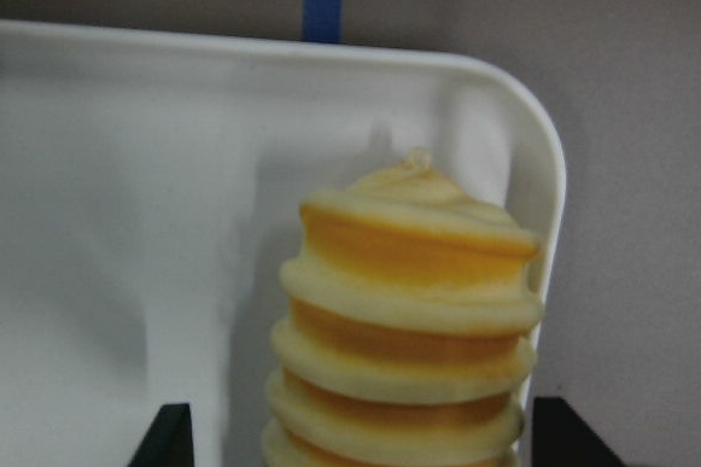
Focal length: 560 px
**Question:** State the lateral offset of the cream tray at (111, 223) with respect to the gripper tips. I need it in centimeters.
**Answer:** left: 6.9

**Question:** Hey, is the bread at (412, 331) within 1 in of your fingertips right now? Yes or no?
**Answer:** No.

